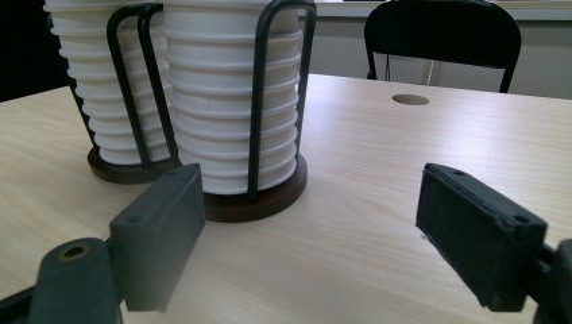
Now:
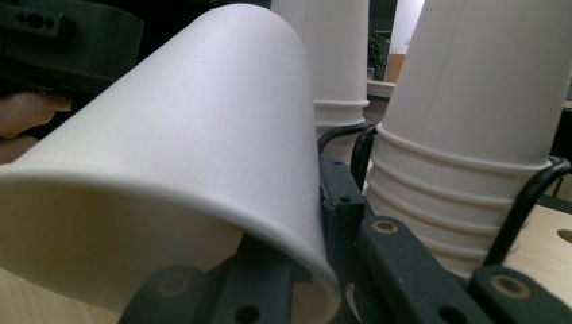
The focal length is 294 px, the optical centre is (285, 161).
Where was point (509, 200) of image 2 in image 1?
[257, 34]
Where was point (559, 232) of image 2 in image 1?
[393, 97]
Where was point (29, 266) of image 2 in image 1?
out of view
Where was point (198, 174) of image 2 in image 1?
out of view
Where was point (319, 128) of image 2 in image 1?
[106, 10]
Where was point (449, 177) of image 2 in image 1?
[204, 22]
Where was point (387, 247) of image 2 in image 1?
on the gripper
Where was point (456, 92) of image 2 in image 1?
out of view
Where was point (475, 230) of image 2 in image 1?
[238, 68]
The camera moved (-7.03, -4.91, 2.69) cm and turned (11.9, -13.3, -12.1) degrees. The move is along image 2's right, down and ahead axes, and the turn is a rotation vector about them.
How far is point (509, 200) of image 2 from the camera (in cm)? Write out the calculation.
In image 1: (257, 34)
Lens distortion: small
Without the rotation = (257, 34) rotated by (-11.9, 13.3, 12.1) degrees = (345, 104)
Disparity in x = 345 - 509 = -164 px
Pixels from centre = 345 - 285 = 60 px
Depth = (focal length * move right - pixels from centre * move ahead) / disparity = (294 * (-7.03) - 60 * 2.69) / (-164) = (-2066.82 - 161.4) / (-164) = -2228.22 / (-164) = 13.6 cm
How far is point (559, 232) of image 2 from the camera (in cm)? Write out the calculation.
In image 1: (393, 97)
Lens distortion: small
Without the rotation = (393, 97) rotated by (-11.9, 13.3, 12.1) degrees = (483, 189)
Disparity in x = 483 - 559 = -76 px
Pixels from centre = 483 - 285 = 198 px
Depth = (focal length * move right - pixels from centre * move ahead) / disparity = (294 * (-7.03) - 198 * 2.69) / (-76) = (-2066.82 - 532.62) / (-76) = -2599.44 / (-76) = 34.2 cm
